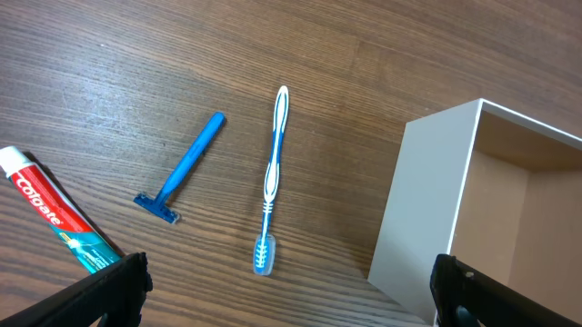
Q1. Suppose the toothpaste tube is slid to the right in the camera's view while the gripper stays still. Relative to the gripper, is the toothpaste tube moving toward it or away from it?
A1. toward it

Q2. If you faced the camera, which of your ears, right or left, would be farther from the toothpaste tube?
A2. left

